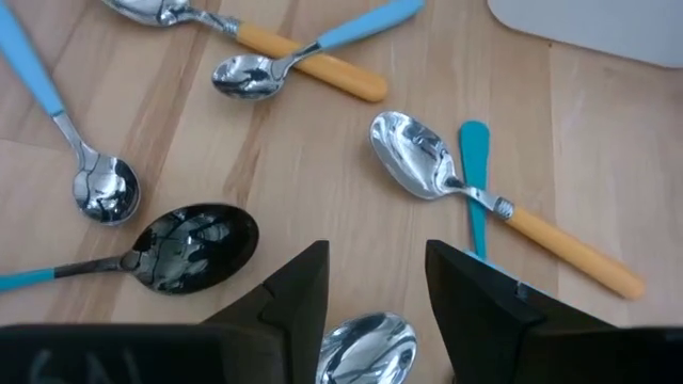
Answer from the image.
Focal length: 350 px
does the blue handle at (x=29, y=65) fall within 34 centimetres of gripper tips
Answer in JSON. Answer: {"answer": true}
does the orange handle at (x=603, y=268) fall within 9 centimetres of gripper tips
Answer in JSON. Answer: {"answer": false}
